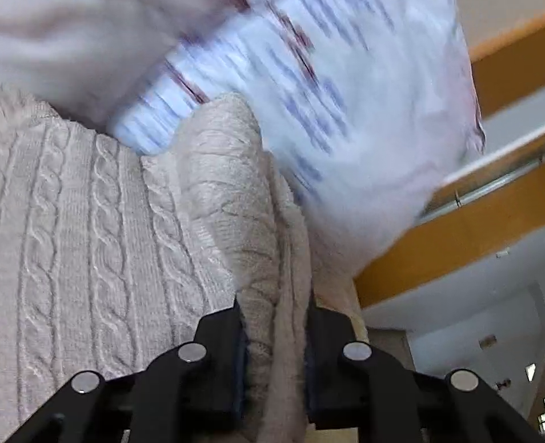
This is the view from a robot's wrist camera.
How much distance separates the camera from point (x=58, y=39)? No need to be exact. Depth: 6 inches.
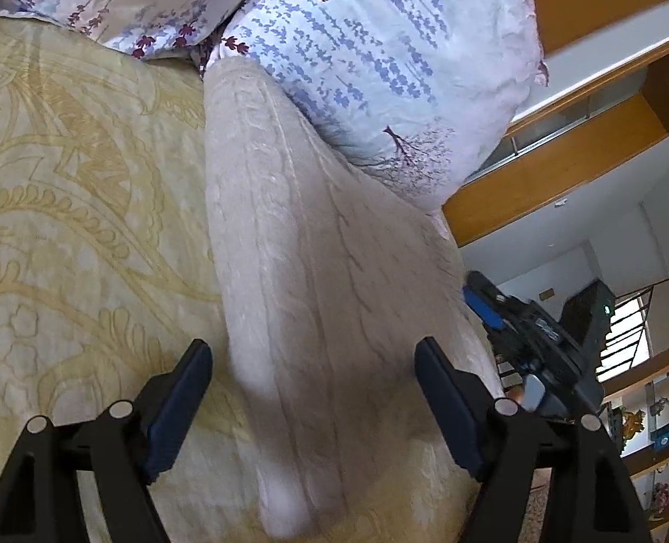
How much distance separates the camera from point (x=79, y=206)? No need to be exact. Depth: 4 inches.
